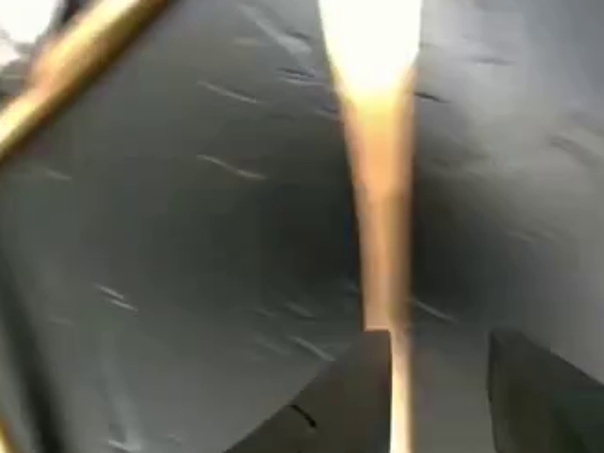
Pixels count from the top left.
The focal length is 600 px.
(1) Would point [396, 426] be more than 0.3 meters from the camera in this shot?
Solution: no
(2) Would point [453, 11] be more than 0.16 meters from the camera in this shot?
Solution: no
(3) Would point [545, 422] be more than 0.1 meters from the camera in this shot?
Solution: no
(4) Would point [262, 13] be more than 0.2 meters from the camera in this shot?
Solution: no
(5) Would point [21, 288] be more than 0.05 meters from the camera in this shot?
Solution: yes
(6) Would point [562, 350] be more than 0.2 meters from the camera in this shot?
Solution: no
